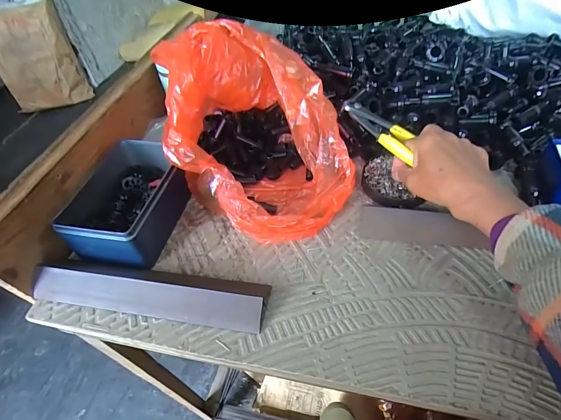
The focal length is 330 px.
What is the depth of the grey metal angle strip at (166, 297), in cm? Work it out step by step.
Endpoints: (37, 277), (263, 310)
Physical size ~ 22.6 cm
Apparent size = sqrt((263 - 37)**2 + (310 - 277)**2) = 228 px
Depth = focal length * physical size / apparent size = 330 * 22.6 / 228 = 32.7 cm
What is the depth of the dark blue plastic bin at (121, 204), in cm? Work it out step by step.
Endpoints: (161, 144), (74, 252)
Physical size ~ 15.9 cm
Apparent size = sqrt((161 - 74)**2 + (252 - 144)**2) = 139 px
Depth = focal length * physical size / apparent size = 330 * 15.9 / 139 = 37.7 cm
